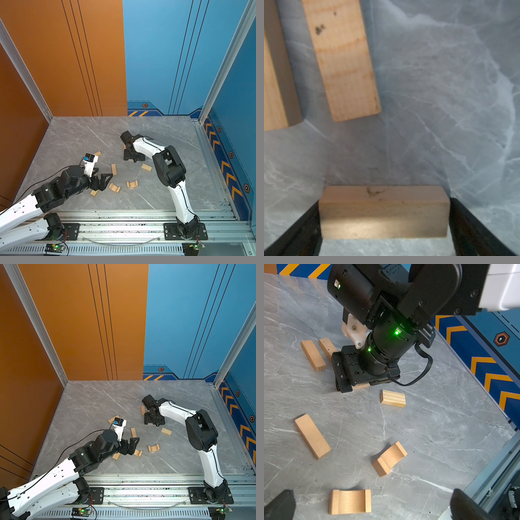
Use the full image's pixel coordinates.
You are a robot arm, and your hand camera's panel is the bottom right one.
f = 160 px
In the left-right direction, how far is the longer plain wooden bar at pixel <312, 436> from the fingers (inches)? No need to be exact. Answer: 4 inches left or so.
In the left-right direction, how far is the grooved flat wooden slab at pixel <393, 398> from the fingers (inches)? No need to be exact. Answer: 2 inches right or so.
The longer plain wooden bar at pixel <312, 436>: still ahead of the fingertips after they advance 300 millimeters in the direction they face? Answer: No.
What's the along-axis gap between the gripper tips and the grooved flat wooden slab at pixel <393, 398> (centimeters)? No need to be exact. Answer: 29 centimeters in the pointing direction.
